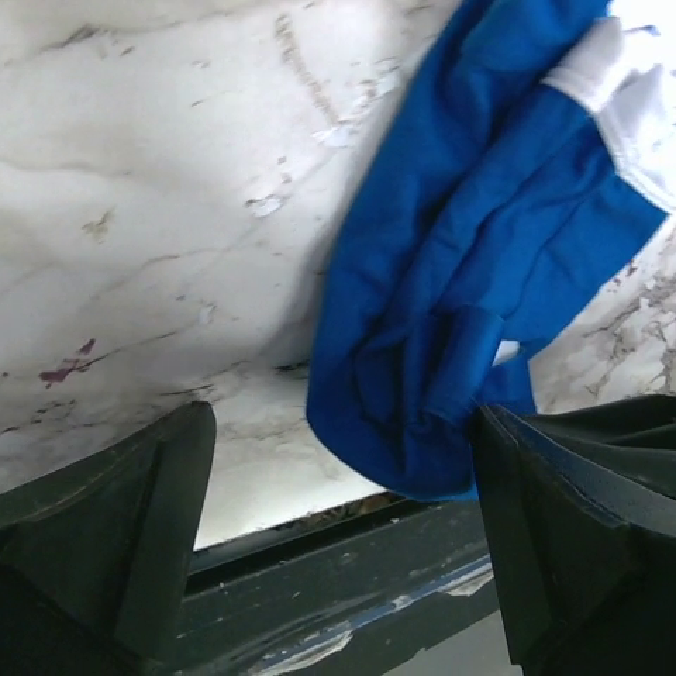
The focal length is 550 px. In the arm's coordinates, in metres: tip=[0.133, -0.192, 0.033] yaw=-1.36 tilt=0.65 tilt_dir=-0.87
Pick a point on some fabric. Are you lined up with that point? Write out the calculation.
Fabric: at (496, 211)
Spot straight below the gripper: (323, 397)
Offset right in the image ≈ 0.053 m
Offset up in the image ≈ 0.045 m
Image right, in the arm's axes = (cos(yaw), sin(yaw)) = (cos(-1.36), sin(-1.36)) = (0.209, -0.978)
Image up, in the arm's axes = (-sin(yaw), cos(yaw)) = (0.978, 0.209)
Move = offset right × image right + offset up × image up = 0.053 × (0.209, -0.978) + 0.045 × (0.978, 0.209) = (0.055, -0.042) m
Goal = tip + move = (0.133, -0.192) + (0.055, -0.042) = (0.188, -0.234) m
Distance to move = √(0.055² + (-0.042)²) = 0.069 m
Lined up (within 0.02 m)? 0.069 ≥ 0.02, so no
